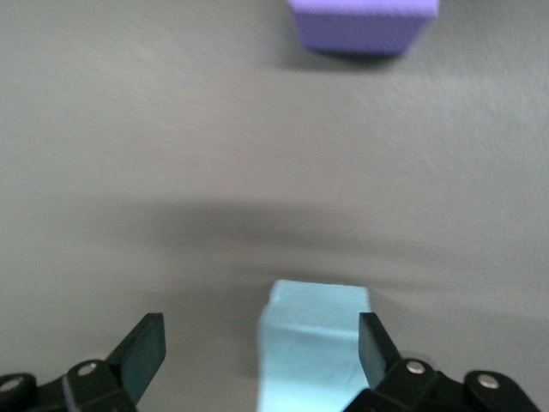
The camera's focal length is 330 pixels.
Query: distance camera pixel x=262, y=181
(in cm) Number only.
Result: 21.9
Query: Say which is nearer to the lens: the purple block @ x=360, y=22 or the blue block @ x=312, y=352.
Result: purple block
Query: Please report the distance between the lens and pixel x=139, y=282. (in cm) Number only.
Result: 24.7
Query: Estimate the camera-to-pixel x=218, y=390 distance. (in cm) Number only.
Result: 25.0
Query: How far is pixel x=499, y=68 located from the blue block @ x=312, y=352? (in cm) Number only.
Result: 19.3
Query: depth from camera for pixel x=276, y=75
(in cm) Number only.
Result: 20.7
